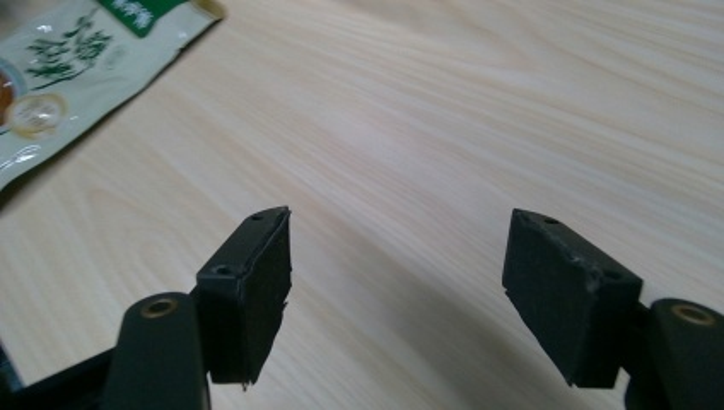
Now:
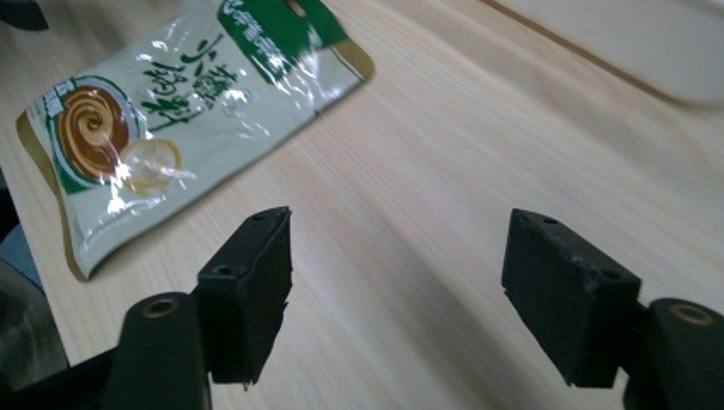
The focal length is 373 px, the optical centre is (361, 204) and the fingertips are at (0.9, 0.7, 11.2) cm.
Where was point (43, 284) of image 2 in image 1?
out of view
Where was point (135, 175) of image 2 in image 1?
[24, 124]
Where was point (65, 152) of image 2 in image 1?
out of view
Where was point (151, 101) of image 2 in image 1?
[36, 68]
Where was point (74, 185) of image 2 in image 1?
out of view
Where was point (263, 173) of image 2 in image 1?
[146, 109]
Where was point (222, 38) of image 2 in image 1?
[97, 10]
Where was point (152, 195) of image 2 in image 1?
[42, 138]
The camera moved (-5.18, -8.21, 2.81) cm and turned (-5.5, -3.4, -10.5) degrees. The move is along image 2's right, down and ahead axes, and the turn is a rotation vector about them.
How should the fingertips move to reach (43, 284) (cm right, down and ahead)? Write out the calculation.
Same point in image 1: out of view, so can't triangulate
Depth ~ 18.6 cm
Right of the camera ~ -16.1 cm
Down from the camera ~ 4.0 cm
From the fingertips = (right, down, depth) - fingertips = (-16.1, 4.0, 18.6) - (0.9, 0.7, 11.2) = (-17.0, 3.3, 7.4) cm
Would the fingertips close on that exact spot? no
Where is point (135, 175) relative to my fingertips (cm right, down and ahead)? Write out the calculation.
Same point in image 1: (24, 124)
Lens distortion: small
With the camera's turn undone = (24, 124) rotated by (5.5, 3.4, 10.5) degrees = (75, 33)
Shift in y = 33 - 175 = -142 px
Pixels from centre = 33 - 204 = -171 px
Depth = (focal length * move down - pixels from centre * move ahead) / shift = (373 * (-8.21) - (-171) * 2.81) / (-142) = (-3062.33 - (-480.51)) / (-142) = -2581.82 / (-142) = 18.2 cm
Right of the camera = (x - centre x) * depth / focal length = (135 - 361) * 18.2 / 373 = -11.0 cm
Down from the camera = (y - centre y) * depth / focal length = (175 - 204) * 18.2 / 373 = -1.4 cm
From the fingertips = (right, down, depth) - fingertips = (-11.0, -1.4, 18.2) - (0.9, 0.7, 11.2) = (-11.9, -2.1, 7.0) cm
Would the fingertips close on that exact spot? no
